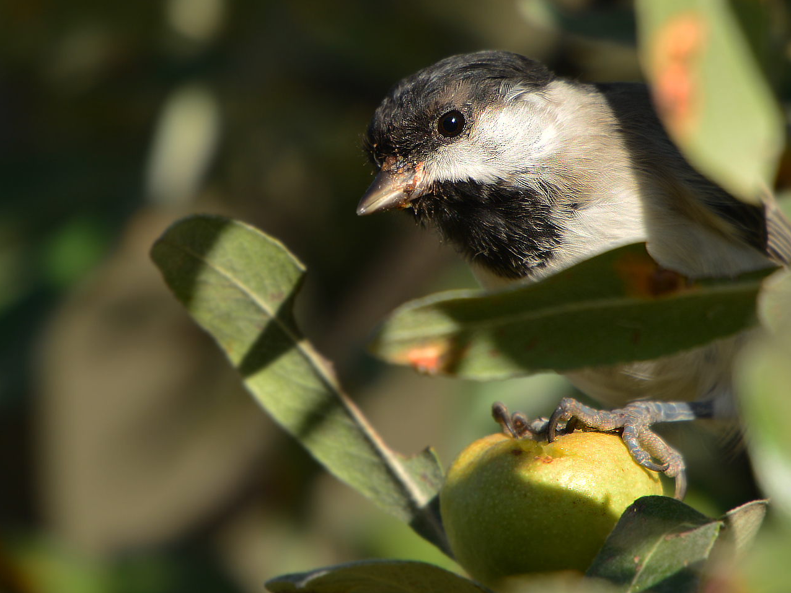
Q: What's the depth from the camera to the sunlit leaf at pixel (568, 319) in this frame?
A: around 11.8 cm
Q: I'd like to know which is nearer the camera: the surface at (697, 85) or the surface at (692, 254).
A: the surface at (697, 85)
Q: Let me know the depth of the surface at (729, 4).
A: around 11.3 cm
